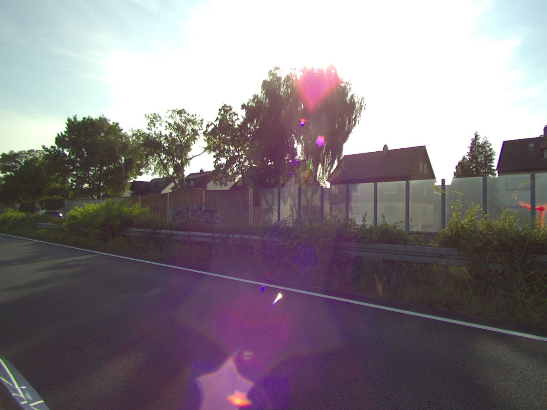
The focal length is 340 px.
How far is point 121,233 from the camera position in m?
14.5

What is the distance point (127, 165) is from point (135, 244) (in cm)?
4849

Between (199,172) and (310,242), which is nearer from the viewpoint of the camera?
(310,242)

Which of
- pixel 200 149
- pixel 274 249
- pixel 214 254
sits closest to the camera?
pixel 274 249

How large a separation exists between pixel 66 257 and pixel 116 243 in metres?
2.05

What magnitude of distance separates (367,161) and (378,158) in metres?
1.55

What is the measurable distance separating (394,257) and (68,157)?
201 ft

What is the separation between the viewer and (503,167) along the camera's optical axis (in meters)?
33.9

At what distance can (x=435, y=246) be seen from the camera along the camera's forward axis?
6881 millimetres

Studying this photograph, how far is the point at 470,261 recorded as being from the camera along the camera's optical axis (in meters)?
5.82

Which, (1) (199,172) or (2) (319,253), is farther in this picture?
(1) (199,172)

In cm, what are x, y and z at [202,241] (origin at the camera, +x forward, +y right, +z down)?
(1082, -224, 112)

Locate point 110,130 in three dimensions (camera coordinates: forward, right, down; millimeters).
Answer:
(59105, -28000, -12425)

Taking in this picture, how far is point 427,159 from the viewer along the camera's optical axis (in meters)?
44.3

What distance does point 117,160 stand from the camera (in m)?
53.8

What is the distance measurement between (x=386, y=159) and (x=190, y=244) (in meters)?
38.5

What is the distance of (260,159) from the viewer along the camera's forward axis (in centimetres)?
3369

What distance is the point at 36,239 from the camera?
19.2 metres

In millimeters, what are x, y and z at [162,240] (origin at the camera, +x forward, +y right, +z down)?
(12305, -3955, 1222)

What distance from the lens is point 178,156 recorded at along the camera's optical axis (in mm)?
41018

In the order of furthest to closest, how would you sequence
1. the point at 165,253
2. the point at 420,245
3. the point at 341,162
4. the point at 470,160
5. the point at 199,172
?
the point at 199,172 → the point at 470,160 → the point at 341,162 → the point at 165,253 → the point at 420,245

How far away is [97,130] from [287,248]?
5703 cm

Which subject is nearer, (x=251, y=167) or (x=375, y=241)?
(x=375, y=241)
